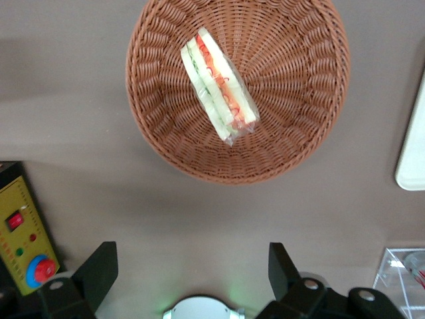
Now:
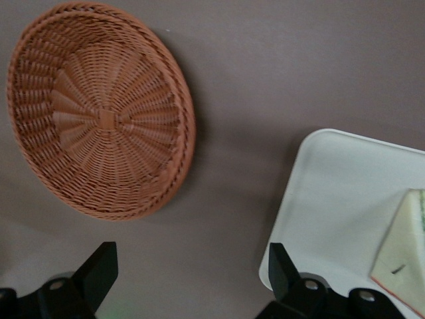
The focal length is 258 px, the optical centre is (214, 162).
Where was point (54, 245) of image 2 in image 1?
[181, 231]
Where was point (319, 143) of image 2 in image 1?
out of view
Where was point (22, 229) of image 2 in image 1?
[144, 228]
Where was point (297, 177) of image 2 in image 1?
out of view
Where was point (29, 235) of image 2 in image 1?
[153, 231]
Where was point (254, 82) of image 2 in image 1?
out of view
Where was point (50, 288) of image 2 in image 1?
on the gripper
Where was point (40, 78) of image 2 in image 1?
[153, 62]
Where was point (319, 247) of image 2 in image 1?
out of view
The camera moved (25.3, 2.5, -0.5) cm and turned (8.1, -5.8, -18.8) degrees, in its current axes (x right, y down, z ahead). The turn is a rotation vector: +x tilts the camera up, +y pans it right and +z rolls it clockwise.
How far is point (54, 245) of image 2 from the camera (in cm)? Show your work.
Same point in image 1: (181, 231)
Lens distortion: small
Corrected for the turn = (181, 231) rotated by (-8.1, 5.8, 18.8) degrees = (179, 259)
Disparity in x = 179 − 54 = 125 px
Pixels from centre = 179 − 214 = -35 px
Depth = (focal length × move right − pixels from centre × move ahead) ÷ disparity = (258 × 25.3 − (-35) × (-0.5)) ÷ 125 = (6527.4 − 17.5) ÷ 125 = 6509.9 ÷ 125 = 52.1 cm
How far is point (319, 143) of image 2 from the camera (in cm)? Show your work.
Same point in image 1: out of view, so can't triangulate
Depth by eye ≈ 33.5 cm
